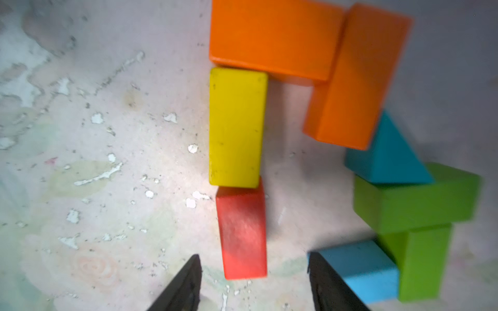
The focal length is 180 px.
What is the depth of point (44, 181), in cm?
12.5
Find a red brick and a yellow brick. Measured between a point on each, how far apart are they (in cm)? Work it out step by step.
Red brick: at (242, 232), depth: about 10.9 cm
Yellow brick: at (237, 126), depth: about 9.3 cm
Gap across the image: about 5.8 cm
Depth gap = 10.9 - 9.3 = 1.6 cm
Straight-line distance = sqrt(gap across the image^2 + depth gap^2) = sqrt(5.8^2 + 1.6^2) = 6.0 cm
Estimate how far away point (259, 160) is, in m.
0.098
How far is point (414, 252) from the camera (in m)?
0.116
